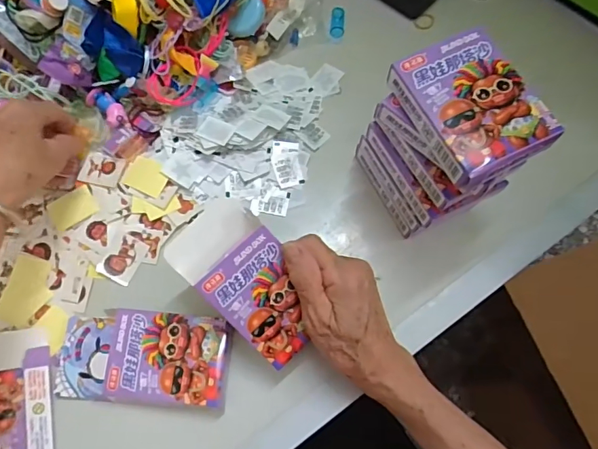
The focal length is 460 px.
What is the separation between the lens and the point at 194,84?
43.3 centimetres

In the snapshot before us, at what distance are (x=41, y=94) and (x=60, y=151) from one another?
0.086 meters

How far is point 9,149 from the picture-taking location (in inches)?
12.78

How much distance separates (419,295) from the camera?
39.5 centimetres

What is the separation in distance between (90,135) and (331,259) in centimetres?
26.3

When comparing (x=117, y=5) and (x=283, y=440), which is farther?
(x=117, y=5)

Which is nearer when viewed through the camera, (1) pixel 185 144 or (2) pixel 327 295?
(2) pixel 327 295

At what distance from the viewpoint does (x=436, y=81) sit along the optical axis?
0.989 ft

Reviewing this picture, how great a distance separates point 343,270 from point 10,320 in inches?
11.14

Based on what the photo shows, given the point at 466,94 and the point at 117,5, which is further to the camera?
the point at 117,5

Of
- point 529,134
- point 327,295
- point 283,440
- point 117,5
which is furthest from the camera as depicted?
point 117,5

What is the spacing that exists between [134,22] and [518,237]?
38.0 centimetres

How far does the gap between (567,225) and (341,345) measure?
229 millimetres

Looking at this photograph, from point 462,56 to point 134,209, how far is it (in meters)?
0.289

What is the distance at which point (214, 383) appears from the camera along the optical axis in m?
0.342

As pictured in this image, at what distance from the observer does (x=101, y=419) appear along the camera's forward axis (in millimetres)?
401

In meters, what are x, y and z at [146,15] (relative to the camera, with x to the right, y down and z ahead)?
(-0.135, -0.184, 0.404)

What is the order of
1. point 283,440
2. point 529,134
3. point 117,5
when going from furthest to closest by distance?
point 117,5 → point 283,440 → point 529,134

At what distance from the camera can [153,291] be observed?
0.389 m

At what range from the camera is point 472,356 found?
0.945 m

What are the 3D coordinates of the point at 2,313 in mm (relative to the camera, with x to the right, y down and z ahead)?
(-252, 75, 380)

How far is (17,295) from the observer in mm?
384

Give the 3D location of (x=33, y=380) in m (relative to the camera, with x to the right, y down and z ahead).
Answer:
(-0.211, 0.124, 0.358)
